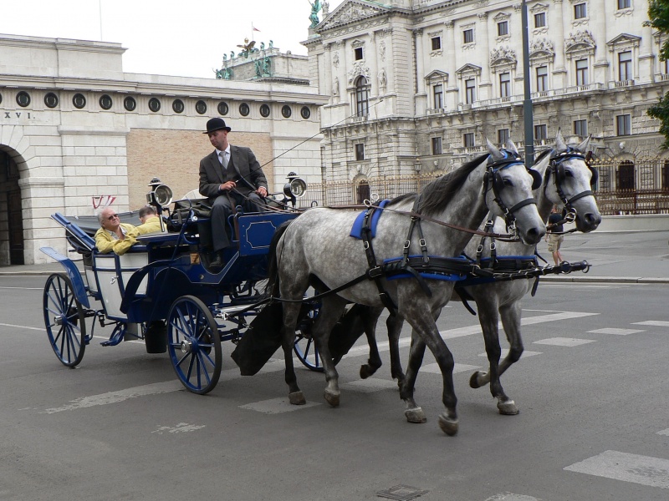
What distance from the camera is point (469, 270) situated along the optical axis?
20.1 feet

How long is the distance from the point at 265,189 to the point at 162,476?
3686 millimetres

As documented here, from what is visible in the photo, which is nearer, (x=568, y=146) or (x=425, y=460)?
(x=425, y=460)

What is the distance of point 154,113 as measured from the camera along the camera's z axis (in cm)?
3462

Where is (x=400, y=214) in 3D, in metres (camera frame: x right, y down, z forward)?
(0.52, -0.29, 6.40)

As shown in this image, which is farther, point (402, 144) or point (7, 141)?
point (402, 144)

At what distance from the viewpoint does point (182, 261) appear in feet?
26.5

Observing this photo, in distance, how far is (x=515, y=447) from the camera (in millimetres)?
5426

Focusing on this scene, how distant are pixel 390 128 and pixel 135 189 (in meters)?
42.8

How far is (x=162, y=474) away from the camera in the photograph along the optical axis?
202 inches

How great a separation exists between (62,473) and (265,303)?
9.45 feet

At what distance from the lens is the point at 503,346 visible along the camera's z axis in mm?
9531

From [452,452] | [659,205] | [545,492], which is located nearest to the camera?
[545,492]

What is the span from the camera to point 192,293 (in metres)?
8.35

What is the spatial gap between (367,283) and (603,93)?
2372 inches

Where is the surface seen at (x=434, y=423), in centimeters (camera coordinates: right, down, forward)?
(76, 132, 618)

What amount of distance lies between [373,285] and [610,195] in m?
35.8

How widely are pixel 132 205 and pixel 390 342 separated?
29169 millimetres

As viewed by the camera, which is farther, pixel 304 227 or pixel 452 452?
pixel 304 227

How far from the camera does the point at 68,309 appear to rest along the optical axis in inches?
363

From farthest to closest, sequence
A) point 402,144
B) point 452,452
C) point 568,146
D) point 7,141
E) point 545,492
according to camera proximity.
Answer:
point 402,144 > point 7,141 > point 568,146 > point 452,452 > point 545,492

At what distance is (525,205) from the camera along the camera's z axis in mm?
5629

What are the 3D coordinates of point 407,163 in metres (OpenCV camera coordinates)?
(6.80, -8.12, 75.50)
